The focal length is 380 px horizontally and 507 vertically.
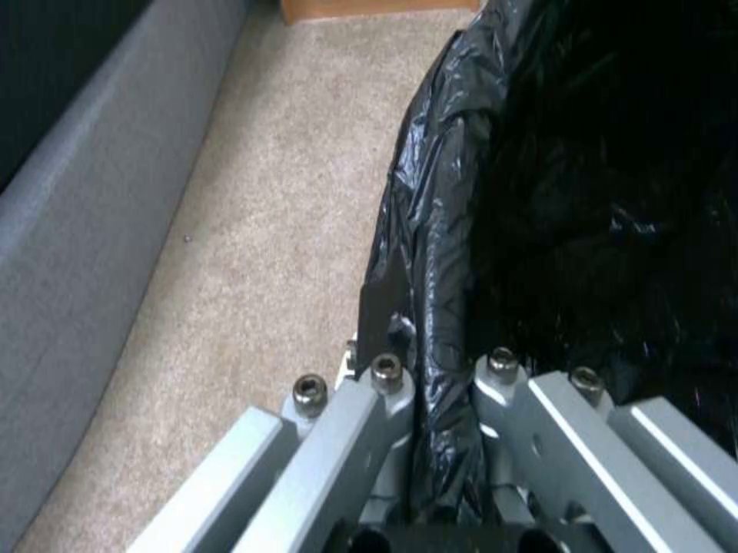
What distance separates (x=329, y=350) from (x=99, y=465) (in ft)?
0.952

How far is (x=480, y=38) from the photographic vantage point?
13.4 centimetres

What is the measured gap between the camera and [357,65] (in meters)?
0.684

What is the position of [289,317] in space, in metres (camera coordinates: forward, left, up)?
(0.475, 0.100, -0.033)

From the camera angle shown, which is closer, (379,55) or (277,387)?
(277,387)

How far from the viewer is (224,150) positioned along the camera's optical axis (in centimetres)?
64.2

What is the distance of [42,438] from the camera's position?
0.408 metres

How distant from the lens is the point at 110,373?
0.482 metres

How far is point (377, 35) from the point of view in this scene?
714mm

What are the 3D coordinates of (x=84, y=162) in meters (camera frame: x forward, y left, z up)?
(0.423, 0.326, 0.105)

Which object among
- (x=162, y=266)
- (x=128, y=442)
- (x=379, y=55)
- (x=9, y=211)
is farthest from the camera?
(x=379, y=55)

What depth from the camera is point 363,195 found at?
0.540m

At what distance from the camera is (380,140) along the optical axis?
58.5 cm

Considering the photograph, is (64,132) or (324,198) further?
(324,198)

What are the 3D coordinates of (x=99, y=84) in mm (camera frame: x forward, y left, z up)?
(443, 325, 180)

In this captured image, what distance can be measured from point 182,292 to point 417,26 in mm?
550

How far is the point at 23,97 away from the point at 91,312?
185mm

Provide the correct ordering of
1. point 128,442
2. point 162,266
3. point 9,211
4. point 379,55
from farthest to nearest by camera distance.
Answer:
1. point 379,55
2. point 162,266
3. point 128,442
4. point 9,211

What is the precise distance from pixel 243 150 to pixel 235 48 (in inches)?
10.07

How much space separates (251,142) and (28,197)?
32.3 cm

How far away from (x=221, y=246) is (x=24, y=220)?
0.221m

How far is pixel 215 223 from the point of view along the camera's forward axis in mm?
570

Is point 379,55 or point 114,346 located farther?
point 379,55
